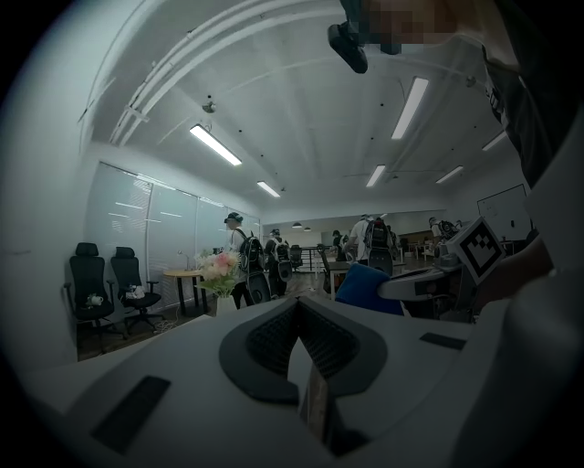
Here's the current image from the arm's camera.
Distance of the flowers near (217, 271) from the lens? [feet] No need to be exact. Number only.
1
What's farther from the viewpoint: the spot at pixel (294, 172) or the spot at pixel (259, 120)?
spot at pixel (294, 172)
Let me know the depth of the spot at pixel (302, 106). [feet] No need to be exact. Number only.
7
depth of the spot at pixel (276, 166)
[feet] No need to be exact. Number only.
14
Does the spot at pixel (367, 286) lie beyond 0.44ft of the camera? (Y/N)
Y
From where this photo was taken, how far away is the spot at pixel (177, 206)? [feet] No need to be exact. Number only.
8
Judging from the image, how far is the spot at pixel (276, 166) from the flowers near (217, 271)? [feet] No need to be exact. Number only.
14
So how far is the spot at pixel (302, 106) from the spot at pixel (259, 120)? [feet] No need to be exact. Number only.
3
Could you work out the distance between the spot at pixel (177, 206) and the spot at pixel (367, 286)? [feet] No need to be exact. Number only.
11
